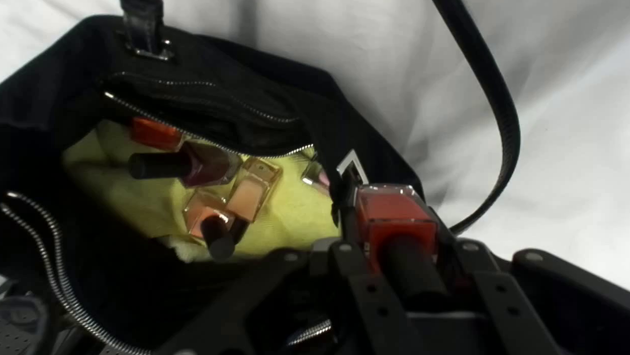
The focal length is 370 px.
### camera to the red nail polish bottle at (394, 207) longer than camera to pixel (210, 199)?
no

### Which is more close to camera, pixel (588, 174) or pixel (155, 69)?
pixel (155, 69)

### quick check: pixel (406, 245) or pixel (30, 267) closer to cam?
pixel (406, 245)

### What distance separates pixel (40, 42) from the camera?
304 mm

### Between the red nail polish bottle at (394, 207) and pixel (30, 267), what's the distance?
198 mm

